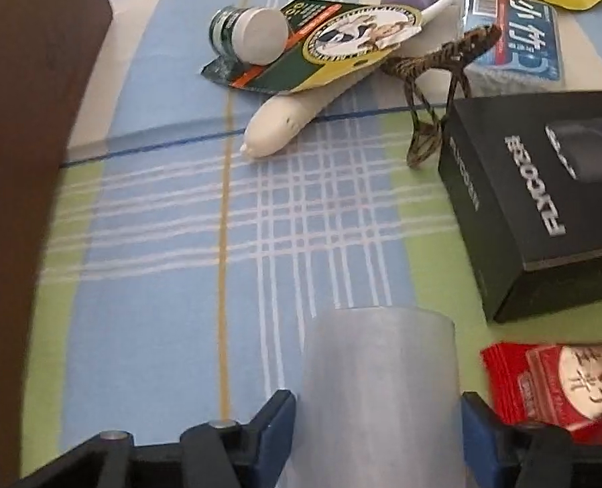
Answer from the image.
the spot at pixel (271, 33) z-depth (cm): 24.6
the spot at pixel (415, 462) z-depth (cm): 10.9
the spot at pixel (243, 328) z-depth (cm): 18.7
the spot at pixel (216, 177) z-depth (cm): 23.0
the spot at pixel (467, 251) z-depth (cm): 19.3
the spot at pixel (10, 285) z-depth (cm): 18.8
